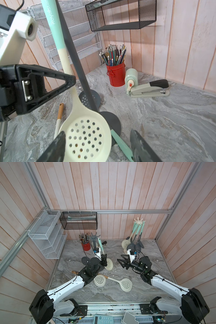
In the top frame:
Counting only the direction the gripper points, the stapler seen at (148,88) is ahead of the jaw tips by 0.31 m.
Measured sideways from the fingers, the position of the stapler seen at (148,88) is 0.20 m right.
